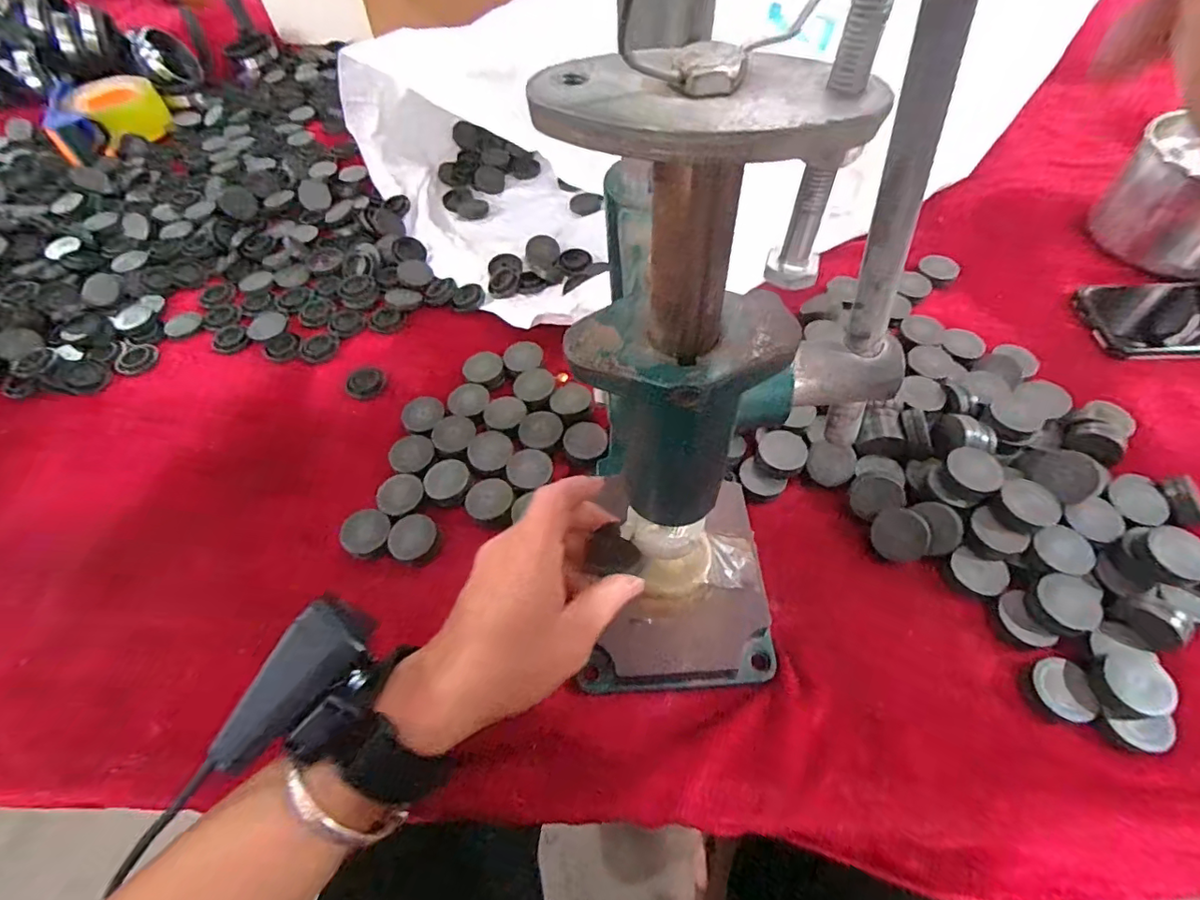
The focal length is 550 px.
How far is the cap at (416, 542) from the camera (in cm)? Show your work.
Endpoints: (387, 539), (439, 539)
True span ≈ 3.5 cm
Span in pixels = 439 - 387 = 52 px
Depth = focal length * true span / span in pixels = 550 * 3.5 / 52 = 37.0 cm
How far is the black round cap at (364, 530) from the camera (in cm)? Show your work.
Endpoints: (338, 532), (389, 532)
True span ≈ 3.5 cm
Span in pixels = 389 - 338 = 51 px
Depth = focal length * true span / span in pixels = 550 * 3.5 / 51 = 37.7 cm
